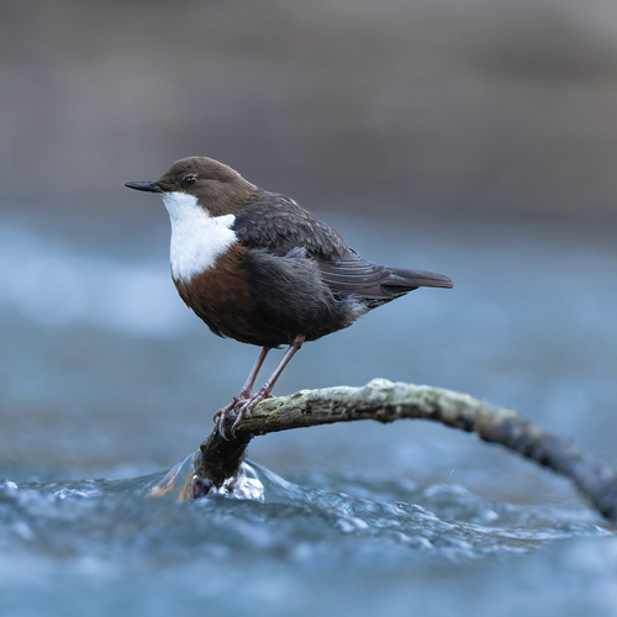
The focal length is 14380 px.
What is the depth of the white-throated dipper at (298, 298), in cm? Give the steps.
Edge pixels: (219, 433), (450, 279)
Real size: about 12.0 cm
Size in the image = sqrt((450 - 219)^2 + (433 - 279)^2) = 278 px
Distance = focal length * real size / size in the image = 14380 * 12.0 / 278 = 620.7 cm
